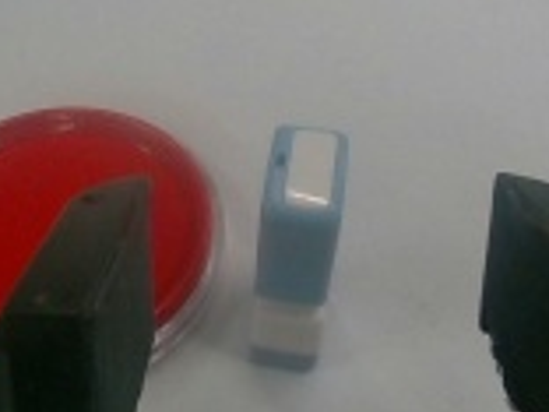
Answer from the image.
1. Camera-to-surface at [251, 36] range?
I'd estimate 248mm.
2. depth from camera for the surface at [241, 65]
Around 240mm.
3. Could you estimate how far the surface at [8, 12] is from the camera?
The camera is 251mm from the surface at [8, 12].
4. Give me the depth of the surface at [332, 230].
The depth is 139mm.
5. Quick one: depth of the surface at [68, 96]?
229mm from the camera.
6. From this vantage point, how far off is the surface at [357, 360]?
Close to 182mm.
7. What distance is the surface at [135, 26] from the camera at?
Roughly 249mm.
